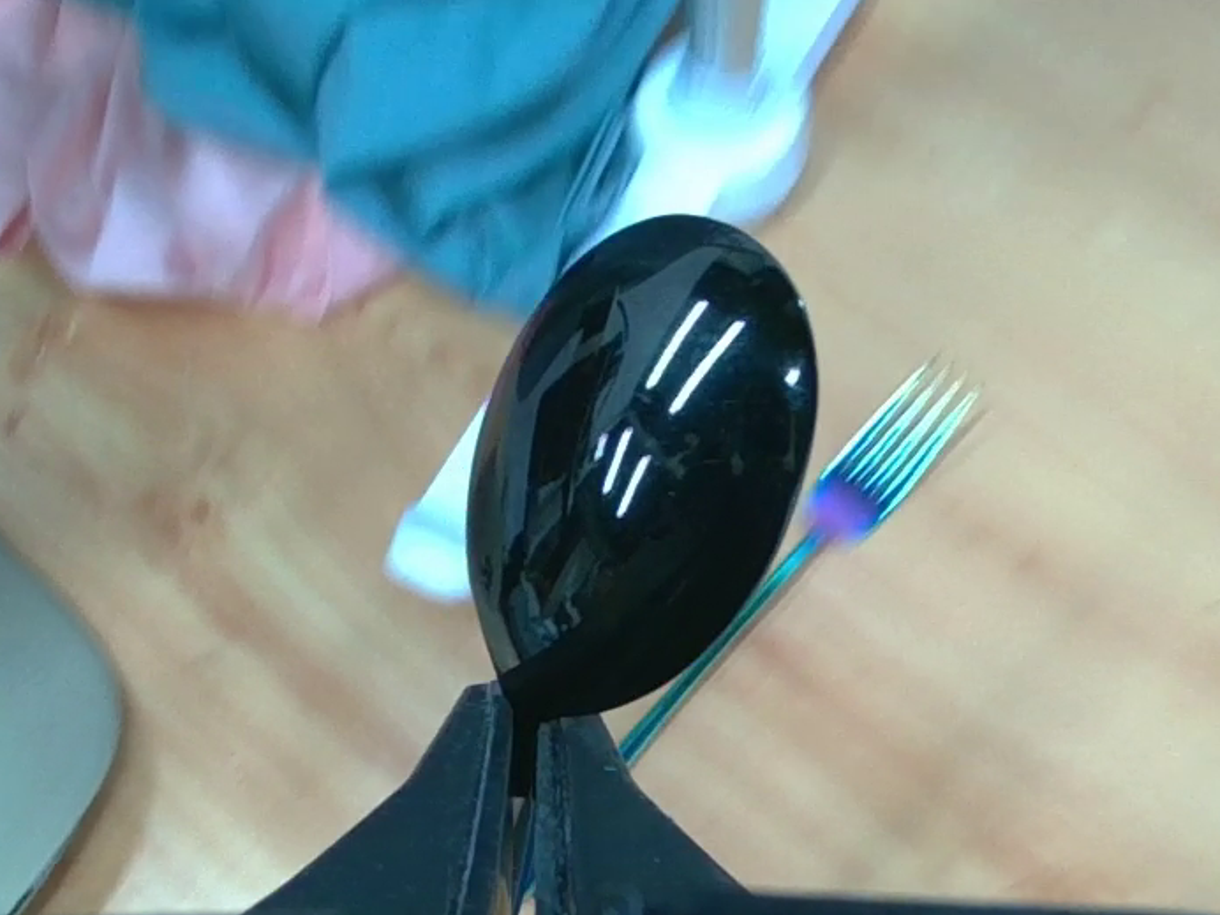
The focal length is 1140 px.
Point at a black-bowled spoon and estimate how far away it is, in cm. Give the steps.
Position in the image: (640, 466)
Edge pixels: (558, 717), (716, 222)
Apparent size = √((716 − 558)² + (717 − 222)²) = 520 px
Real size ≈ 5.5 cm
Depth = focal length × real size ÷ apparent size = 1140 × 5.5 ÷ 520 = 12.1 cm
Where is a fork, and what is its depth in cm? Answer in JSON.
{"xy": [898, 443], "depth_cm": 37.5}
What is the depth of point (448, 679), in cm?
36.0
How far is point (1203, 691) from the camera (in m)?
0.343
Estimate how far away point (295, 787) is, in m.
0.353
